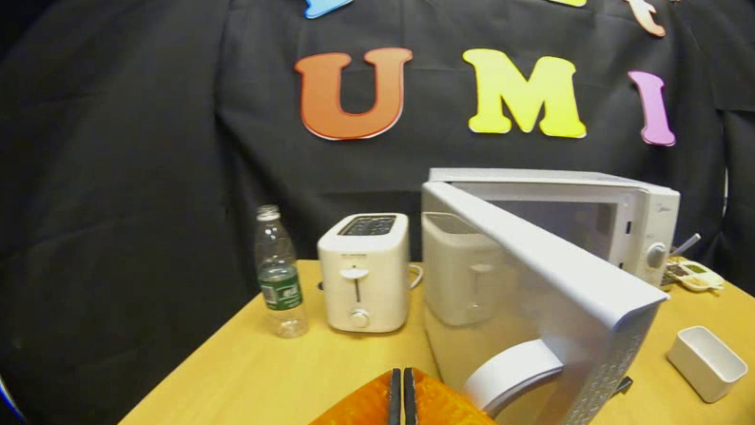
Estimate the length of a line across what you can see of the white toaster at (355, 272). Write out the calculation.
True span ≈ 12.3 cm
Opposite edges: (322, 273), (407, 272)
Span in pixels = √((407 − 322)² + (273 − 272)²) = 85 px
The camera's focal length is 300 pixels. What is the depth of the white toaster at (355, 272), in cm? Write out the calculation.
Distance = focal length × true span ÷ span in pixels = 300 × 12.3 ÷ 85 = 43.4 cm
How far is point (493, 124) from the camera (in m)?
0.732
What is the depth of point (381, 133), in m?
0.721
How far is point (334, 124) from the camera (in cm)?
70.2
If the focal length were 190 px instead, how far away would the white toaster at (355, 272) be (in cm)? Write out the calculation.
Distance = focal length × true span ÷ span in pixels = 190 × 12.3 ÷ 85 = 27.5 cm
